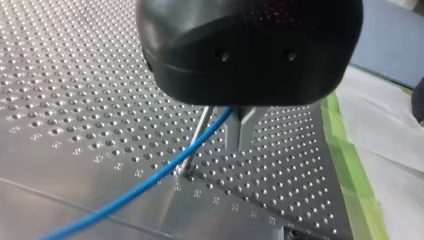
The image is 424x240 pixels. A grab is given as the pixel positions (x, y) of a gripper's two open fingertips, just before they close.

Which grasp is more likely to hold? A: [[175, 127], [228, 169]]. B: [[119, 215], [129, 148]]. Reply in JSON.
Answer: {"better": "A", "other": "misses"}

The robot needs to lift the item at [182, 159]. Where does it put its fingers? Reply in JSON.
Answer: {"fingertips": [[190, 112], [206, 174]]}

